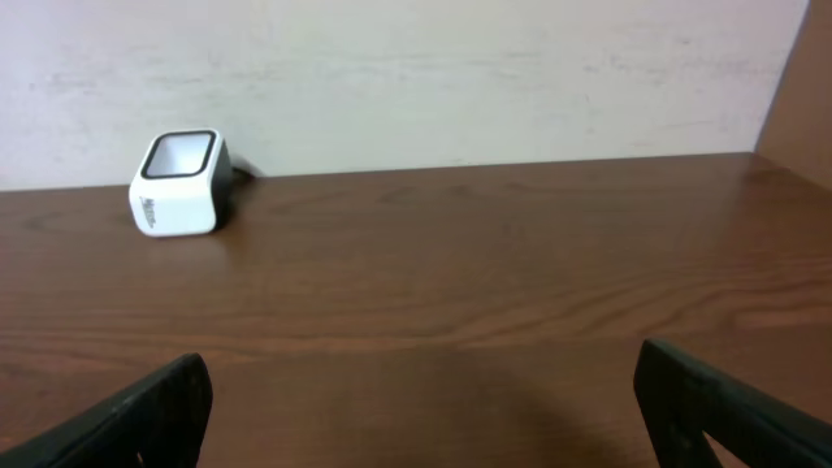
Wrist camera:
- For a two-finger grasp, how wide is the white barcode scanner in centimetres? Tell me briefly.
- Best guess: 10.6 cm.
